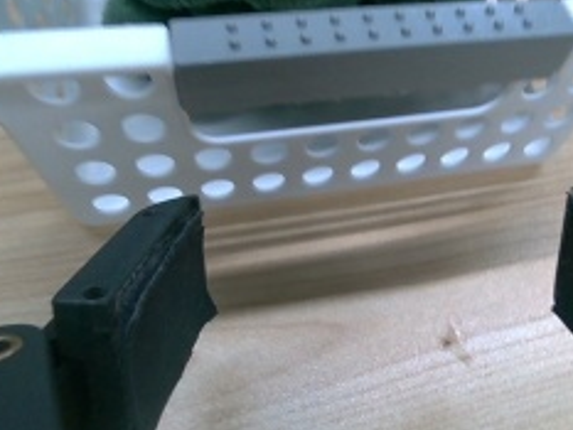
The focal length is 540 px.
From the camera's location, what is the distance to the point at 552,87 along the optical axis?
13.5 centimetres

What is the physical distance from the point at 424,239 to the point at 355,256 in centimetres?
2.3

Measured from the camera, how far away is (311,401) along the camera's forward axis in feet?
0.448

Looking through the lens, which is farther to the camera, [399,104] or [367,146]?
[399,104]

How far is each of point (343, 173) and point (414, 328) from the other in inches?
1.89

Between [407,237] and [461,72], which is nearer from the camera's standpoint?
[461,72]

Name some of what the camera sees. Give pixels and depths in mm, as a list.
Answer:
- basket (323, 138): 138 mm

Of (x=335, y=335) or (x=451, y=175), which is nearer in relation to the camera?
(x=335, y=335)

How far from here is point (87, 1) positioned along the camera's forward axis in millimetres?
210

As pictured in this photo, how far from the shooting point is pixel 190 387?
139 mm

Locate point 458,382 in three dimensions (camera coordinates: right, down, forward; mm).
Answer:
(46, 44, 139)

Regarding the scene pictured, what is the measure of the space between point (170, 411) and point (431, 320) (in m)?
0.073

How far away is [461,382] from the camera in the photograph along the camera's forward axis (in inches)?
5.49

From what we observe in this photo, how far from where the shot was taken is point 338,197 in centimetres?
16.9

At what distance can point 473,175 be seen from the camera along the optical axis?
0.574 ft

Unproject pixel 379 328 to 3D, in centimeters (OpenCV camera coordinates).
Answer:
(2.6, 3.1, 14.7)

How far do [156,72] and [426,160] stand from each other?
90mm

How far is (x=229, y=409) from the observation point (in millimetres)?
136
